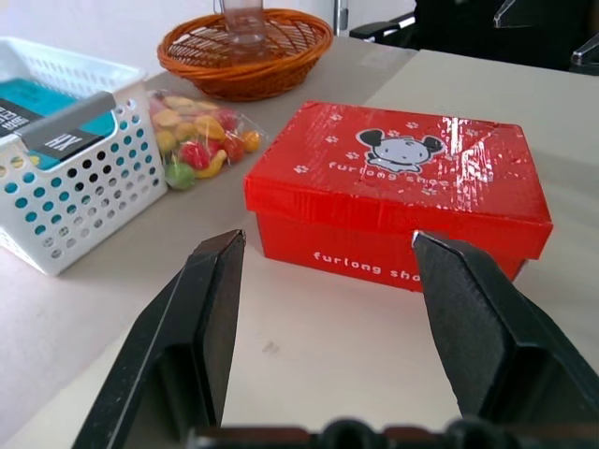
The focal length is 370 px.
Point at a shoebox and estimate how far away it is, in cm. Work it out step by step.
Location: (401, 187)
Edge pixels: (245, 182), (549, 216)
Size in pixels = sqrt((549 - 245)^2 + (216 - 182)^2) = 306 px
Actual size ≈ 20.0 cm
Depth = focal length * actual size / size in pixels = 370 * 20.0 / 306 = 24.2 cm
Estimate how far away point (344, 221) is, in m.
0.264
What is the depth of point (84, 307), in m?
0.303
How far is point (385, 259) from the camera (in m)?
0.282
